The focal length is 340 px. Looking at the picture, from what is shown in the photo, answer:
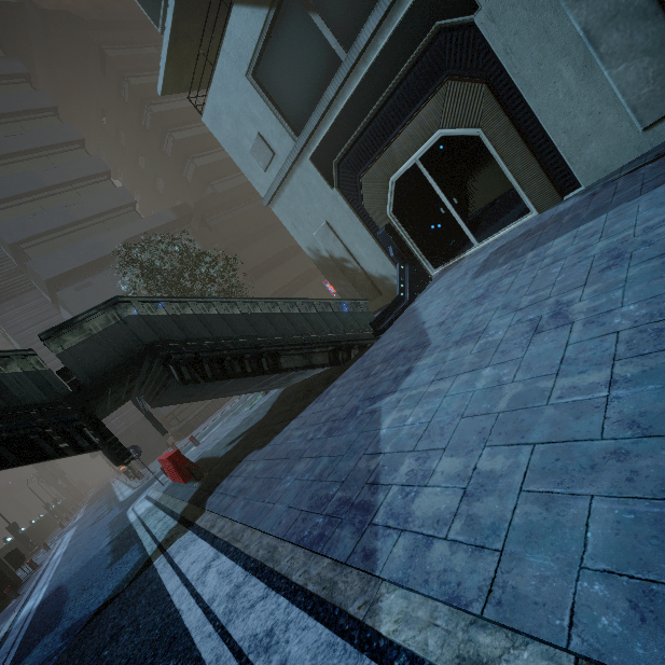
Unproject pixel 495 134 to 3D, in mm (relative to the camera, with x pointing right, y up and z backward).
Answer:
(3892, 4736, -8250)

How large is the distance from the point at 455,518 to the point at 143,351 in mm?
5952

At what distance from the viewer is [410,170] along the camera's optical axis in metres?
10.0

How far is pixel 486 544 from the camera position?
206cm

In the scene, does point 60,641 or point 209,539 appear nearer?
point 209,539

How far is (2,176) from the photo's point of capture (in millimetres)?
24008

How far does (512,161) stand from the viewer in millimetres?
8336

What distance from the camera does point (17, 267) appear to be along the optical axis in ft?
82.0

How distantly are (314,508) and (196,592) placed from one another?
1.86 metres

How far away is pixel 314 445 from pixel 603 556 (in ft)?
13.9

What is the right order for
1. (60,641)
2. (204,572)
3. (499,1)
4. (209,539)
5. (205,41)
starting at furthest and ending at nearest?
(205,41) → (499,1) → (60,641) → (209,539) → (204,572)

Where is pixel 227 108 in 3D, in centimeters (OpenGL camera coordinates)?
(-380, 815, -1265)

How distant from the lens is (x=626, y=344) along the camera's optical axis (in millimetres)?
2694

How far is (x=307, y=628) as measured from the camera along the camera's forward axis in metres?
2.54

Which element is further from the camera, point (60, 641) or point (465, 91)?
point (465, 91)

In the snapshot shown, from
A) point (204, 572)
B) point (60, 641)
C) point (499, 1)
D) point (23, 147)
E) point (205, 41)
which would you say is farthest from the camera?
point (23, 147)

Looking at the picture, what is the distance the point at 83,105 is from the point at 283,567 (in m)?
50.4

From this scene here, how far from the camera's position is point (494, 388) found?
11.2 feet

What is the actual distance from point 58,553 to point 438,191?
23276 mm

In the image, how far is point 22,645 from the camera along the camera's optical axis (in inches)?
289

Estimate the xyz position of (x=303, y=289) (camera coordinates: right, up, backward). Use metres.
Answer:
(-2.81, 4.16, -33.43)

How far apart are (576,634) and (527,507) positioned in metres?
0.70
